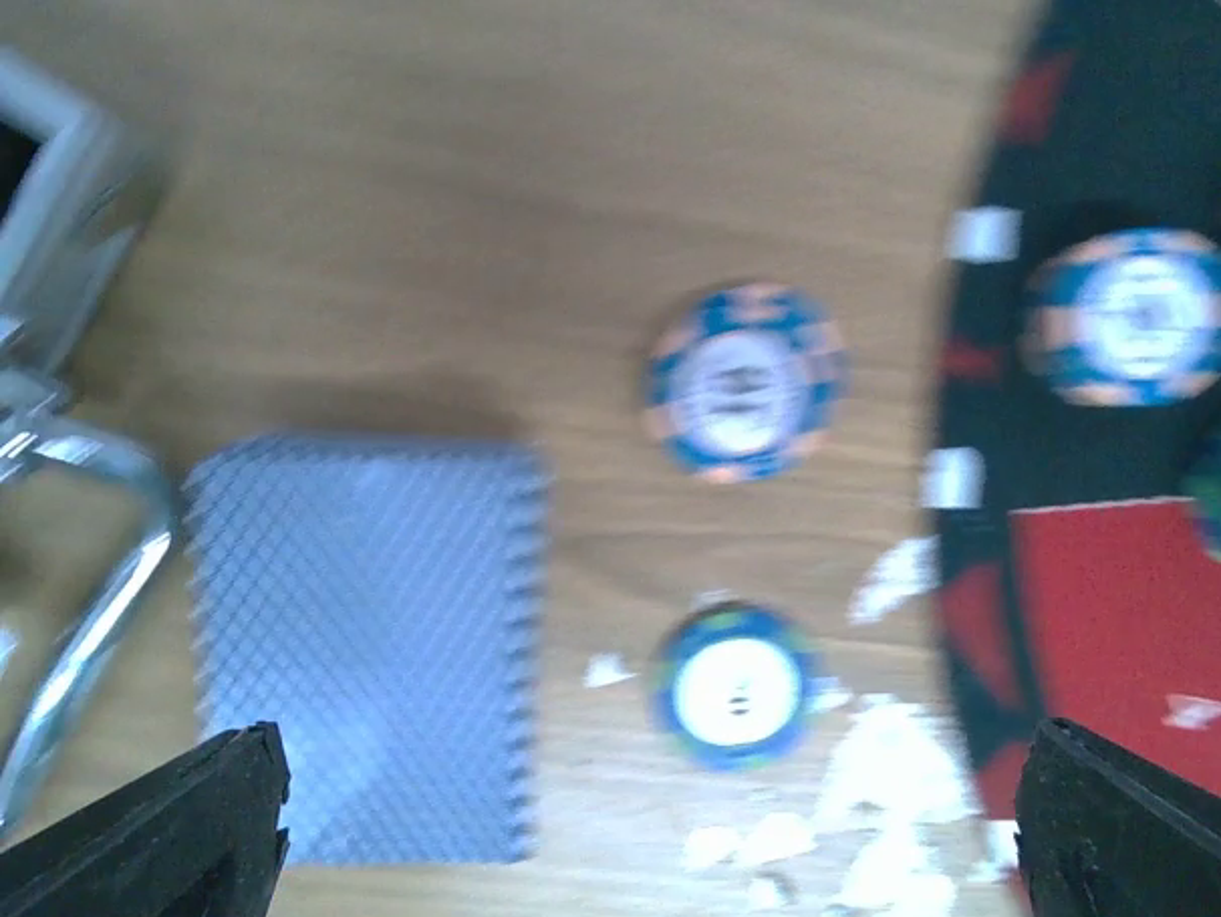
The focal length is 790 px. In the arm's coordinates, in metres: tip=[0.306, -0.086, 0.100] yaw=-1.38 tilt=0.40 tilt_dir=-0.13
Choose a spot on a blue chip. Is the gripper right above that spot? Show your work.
Blue chip: pixel (746, 381)
Going straight down, the gripper lands at: (594, 614)
Error right in the image ≈ 0.034 m
Error up in the image ≈ 0.054 m
Image right, in the arm's axes = (cos(yaw), sin(yaw)) = (cos(-1.38), sin(-1.38)) = (0.190, -0.982)
Image up, in the arm's axes = (-sin(yaw), cos(yaw)) = (0.982, 0.190)
Move = error right × image right + error up × image up = 0.034 × (0.190, -0.982) + 0.054 × (0.982, 0.190) = (0.059, -0.023) m
New position = tip + move = (0.306, -0.086) + (0.059, -0.023) = (0.365, -0.109) m
Length of the move = √(0.059² + (-0.023)²) = 0.063 m
Lined up (within 0.02 m)? 0.063 ≥ 0.02, so no
